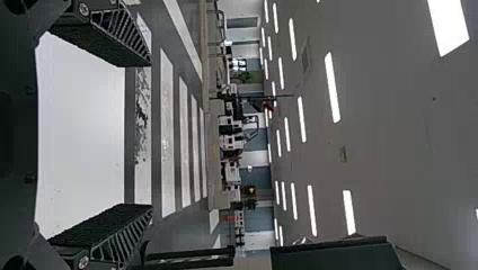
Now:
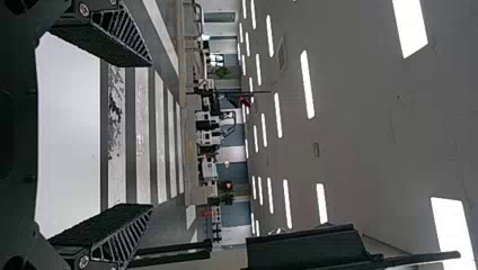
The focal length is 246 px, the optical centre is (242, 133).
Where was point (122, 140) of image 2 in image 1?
[148, 145]
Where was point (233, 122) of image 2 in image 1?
[256, 126]
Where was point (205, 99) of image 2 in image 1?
[228, 104]
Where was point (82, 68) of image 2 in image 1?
[107, 75]
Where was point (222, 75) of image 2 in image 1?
[245, 80]
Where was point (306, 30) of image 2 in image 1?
[330, 32]
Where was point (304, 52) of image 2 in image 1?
[329, 54]
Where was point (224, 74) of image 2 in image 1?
[247, 79]
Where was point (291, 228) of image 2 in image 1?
[316, 236]
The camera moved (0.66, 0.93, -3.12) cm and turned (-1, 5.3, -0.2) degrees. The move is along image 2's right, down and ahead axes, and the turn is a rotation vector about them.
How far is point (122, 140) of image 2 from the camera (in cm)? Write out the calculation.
Match in image 1: (148, 145)
Lens distortion: small
With the camera's turn undone = (148, 145) rotated by (1, -5.3, 0.2) degrees = (121, 141)
Disparity in x = 121 - 122 = -1 px, too small to triangulate
Estimated depth ≈ 261.5 cm
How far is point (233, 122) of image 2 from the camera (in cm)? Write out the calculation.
Match in image 1: (256, 126)
Lens distortion: small
With the camera's turn undone = (256, 126) rotated by (1, -5.3, 0.2) degrees = (233, 122)
Disparity in x = 233 - 233 = 0 px, too small to triangulate
Estimated depth ≈ 1240.9 cm
